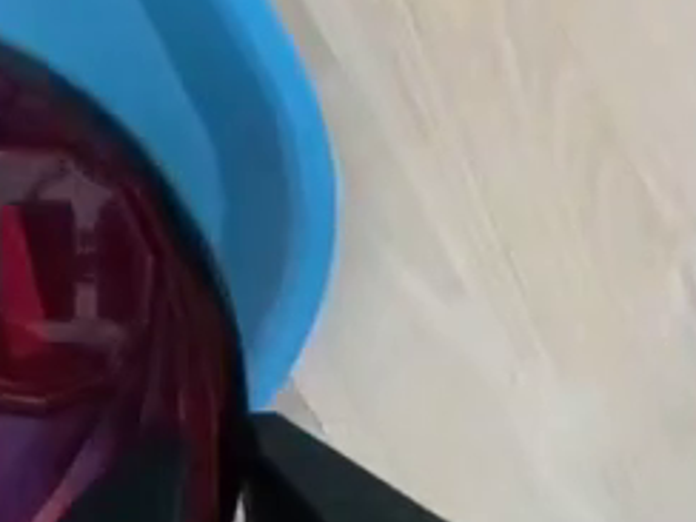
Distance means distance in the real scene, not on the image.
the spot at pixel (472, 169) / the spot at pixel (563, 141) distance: 0.02 m
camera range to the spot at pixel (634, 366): 0.24 m
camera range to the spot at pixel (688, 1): 0.23 m
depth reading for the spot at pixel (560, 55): 0.23 m
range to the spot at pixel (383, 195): 0.22 m
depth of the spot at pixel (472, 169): 0.23 m
